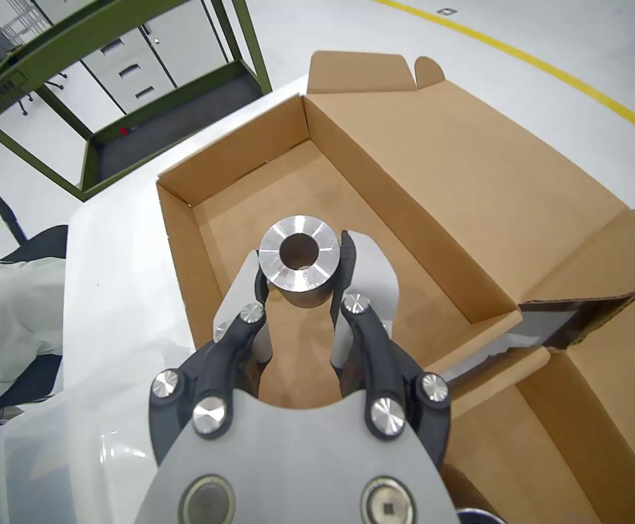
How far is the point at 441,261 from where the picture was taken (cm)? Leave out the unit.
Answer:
19.6
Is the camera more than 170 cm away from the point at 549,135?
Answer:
no
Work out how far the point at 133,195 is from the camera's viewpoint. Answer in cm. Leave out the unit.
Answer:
39.5
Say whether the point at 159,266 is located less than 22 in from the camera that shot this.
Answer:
yes
